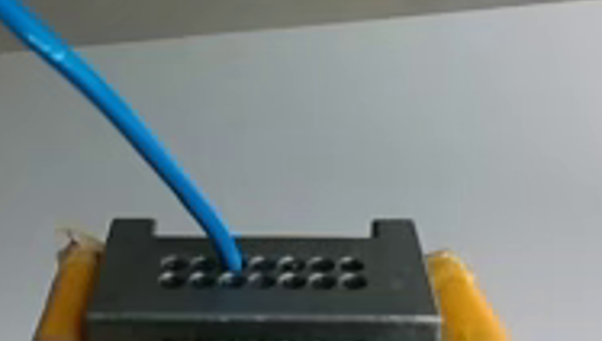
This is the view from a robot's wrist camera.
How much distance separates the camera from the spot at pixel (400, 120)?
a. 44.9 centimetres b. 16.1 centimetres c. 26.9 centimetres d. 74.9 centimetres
a.
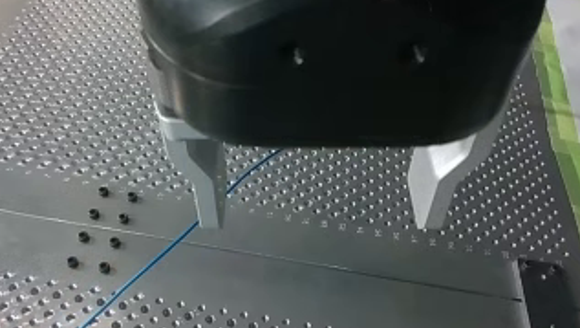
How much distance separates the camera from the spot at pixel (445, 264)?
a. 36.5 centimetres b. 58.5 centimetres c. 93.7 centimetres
b.
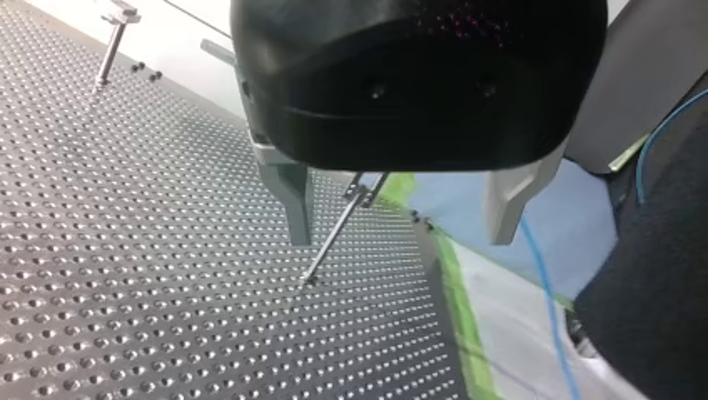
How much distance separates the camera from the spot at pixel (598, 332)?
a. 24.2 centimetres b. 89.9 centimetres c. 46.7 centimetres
b.
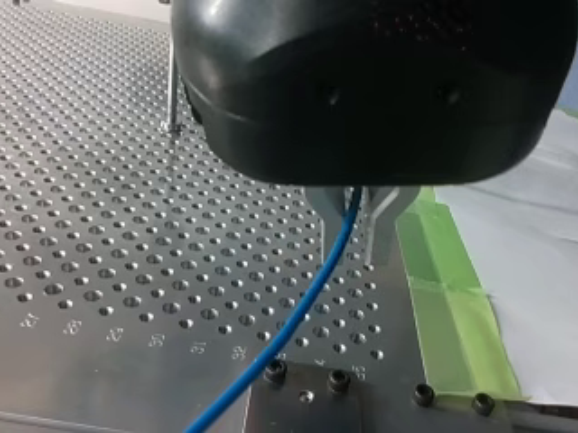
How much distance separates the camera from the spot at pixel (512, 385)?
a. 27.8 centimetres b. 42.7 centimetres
a.
